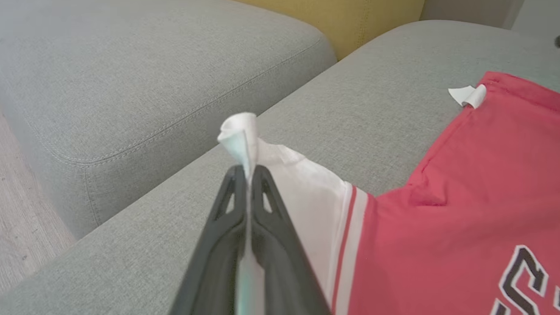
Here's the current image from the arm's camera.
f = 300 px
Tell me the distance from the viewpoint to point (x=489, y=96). ~0.324 metres.
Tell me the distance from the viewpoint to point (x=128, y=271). ~0.202 metres.
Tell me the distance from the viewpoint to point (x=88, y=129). ~0.361 metres.
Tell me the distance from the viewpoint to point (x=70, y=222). ~0.384 metres.
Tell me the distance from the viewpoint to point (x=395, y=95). ~0.348 metres.
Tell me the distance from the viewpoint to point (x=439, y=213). ~0.210 metres.
